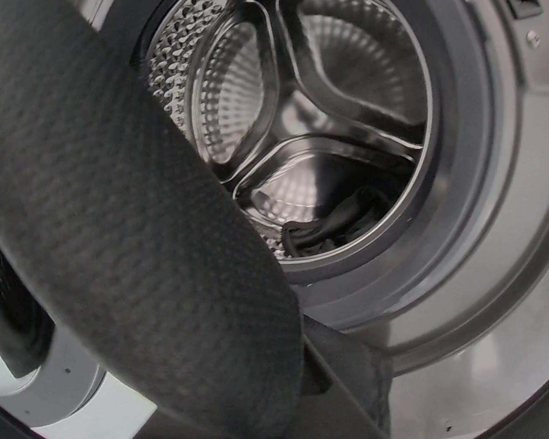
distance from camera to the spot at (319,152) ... 390 mm
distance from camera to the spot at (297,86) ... 335 mm
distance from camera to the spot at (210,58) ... 386 mm
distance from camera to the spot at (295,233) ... 316 mm
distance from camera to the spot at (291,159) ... 410 mm
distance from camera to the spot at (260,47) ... 337 mm
